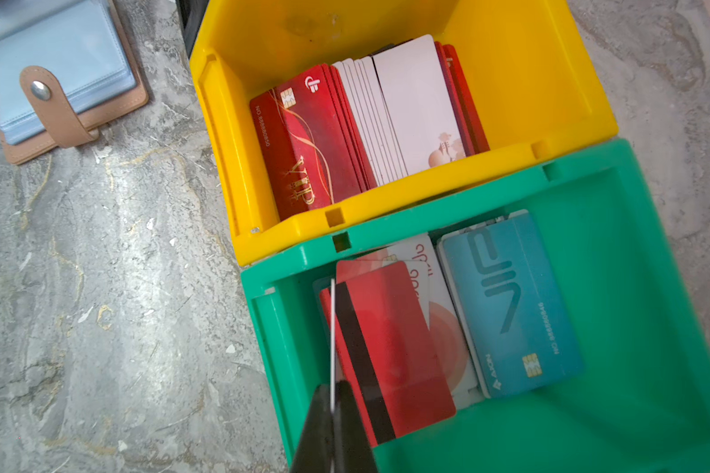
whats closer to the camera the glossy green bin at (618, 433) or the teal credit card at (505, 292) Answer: the glossy green bin
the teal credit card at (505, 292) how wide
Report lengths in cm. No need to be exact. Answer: about 6 centimetres
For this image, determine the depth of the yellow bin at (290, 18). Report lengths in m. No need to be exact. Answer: about 0.16 metres
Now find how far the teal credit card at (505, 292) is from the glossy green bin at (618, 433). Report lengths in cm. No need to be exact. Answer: about 7 centimetres
